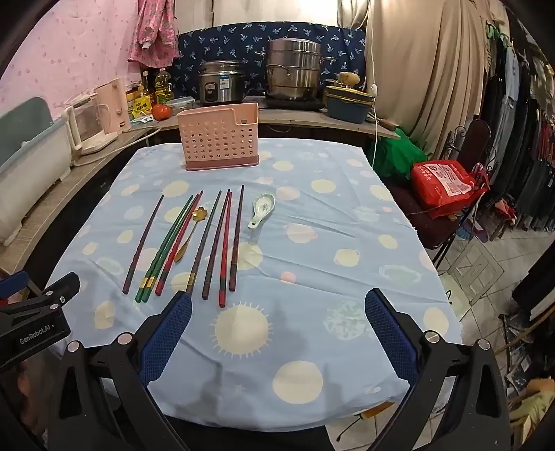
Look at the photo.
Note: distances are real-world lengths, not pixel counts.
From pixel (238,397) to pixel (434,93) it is 155.0 cm.
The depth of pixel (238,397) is 16.4 cm.
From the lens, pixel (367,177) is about 48.7 cm away.
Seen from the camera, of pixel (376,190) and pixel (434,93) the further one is pixel (434,93).
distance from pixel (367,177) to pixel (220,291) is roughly 42.7 cm
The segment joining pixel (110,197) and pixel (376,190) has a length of 63.8 cm.
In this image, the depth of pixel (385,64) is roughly 82.3 cm.
